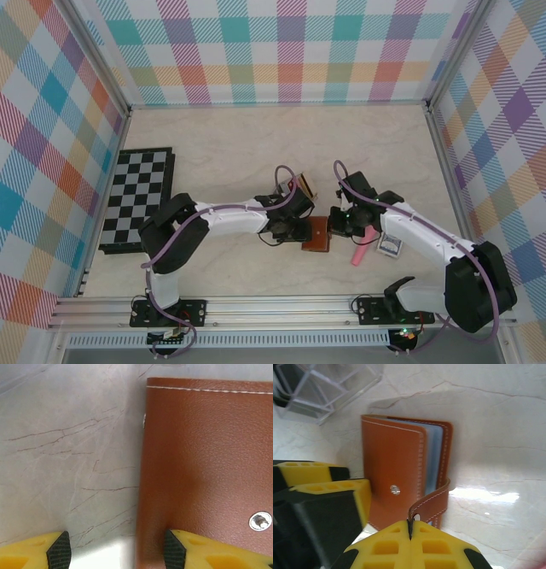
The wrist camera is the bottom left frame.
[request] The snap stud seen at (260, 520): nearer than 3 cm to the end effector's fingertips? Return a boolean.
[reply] False
